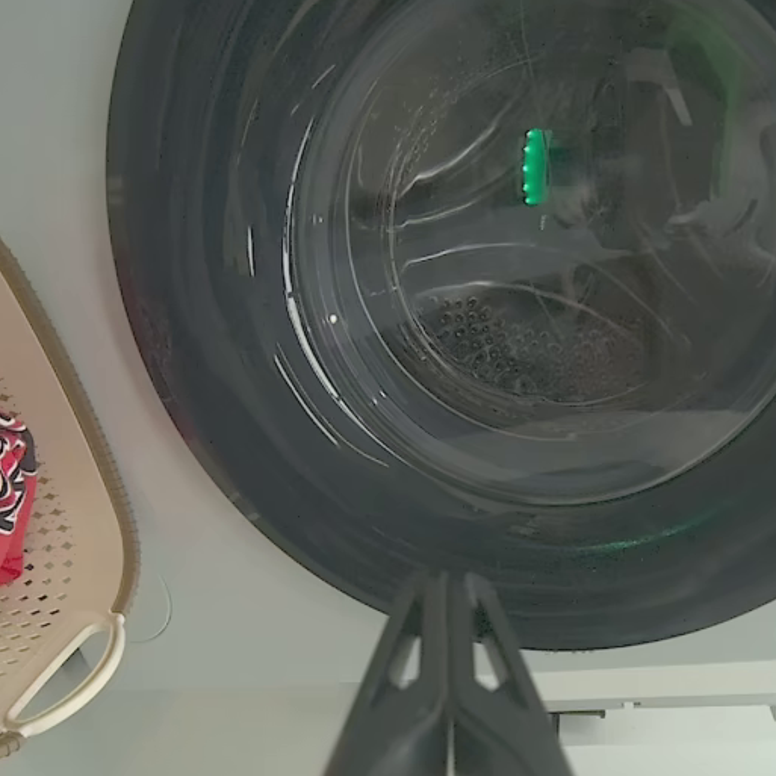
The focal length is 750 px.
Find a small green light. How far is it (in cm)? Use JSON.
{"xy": [536, 133], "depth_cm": 41.4}
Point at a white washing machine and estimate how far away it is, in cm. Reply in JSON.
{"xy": [637, 274], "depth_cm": 42.8}
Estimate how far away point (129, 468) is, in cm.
49.7
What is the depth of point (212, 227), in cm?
39.2
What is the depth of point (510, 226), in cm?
43.5
